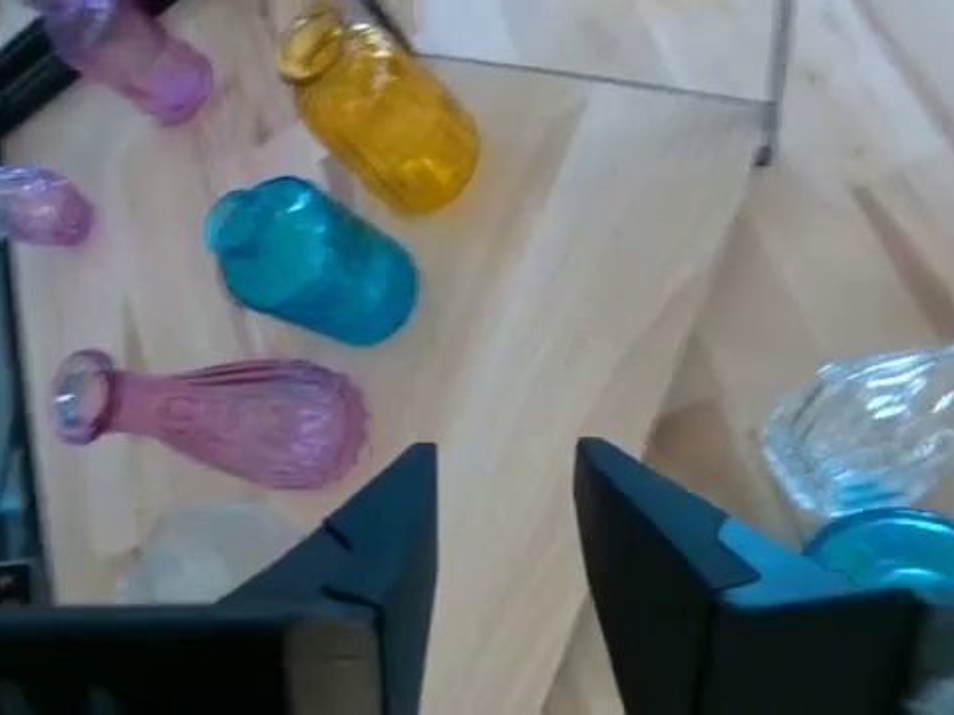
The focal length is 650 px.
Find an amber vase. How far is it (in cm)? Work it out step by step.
Pixel: (382, 112)
Edge pixels: (332, 153), (418, 62)
Size in the image = √((418 - 332)² + (153 - 62)²) = 125 px
True size ≈ 5.8 cm
Depth = focal length × true size / size in the image = 650 × 5.8 / 125 = 30.2 cm
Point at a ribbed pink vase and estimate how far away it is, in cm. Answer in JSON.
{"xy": [263, 418], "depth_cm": 29.3}
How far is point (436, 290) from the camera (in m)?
0.344
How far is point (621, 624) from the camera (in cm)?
8.3
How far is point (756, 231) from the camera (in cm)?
32.5
